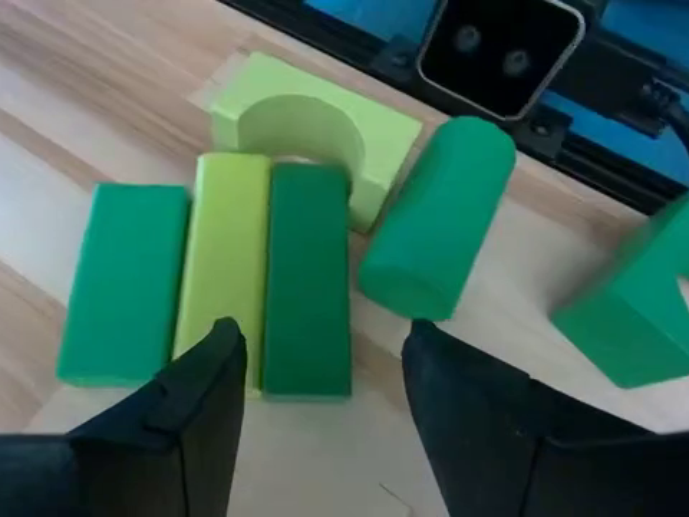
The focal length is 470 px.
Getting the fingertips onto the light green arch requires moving 0.0 in left, 1.8 in up and 2.3 in forward.
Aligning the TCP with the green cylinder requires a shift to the right.
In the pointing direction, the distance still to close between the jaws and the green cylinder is 1.3 in.
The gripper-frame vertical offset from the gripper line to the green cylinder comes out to 0.9 in up.
